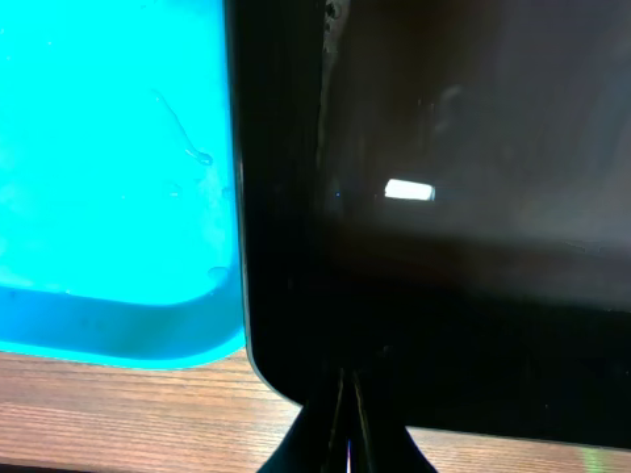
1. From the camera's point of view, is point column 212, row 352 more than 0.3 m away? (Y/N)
N
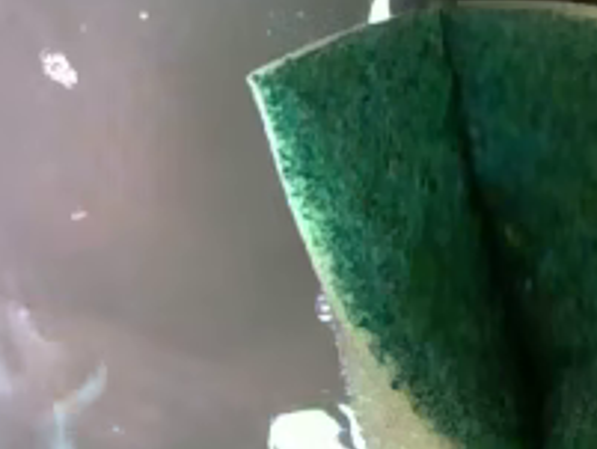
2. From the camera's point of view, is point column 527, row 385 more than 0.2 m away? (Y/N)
N
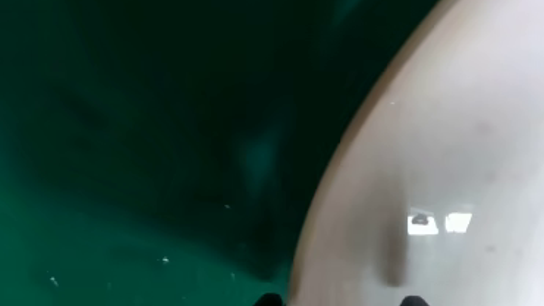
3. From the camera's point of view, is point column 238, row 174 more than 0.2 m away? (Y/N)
N
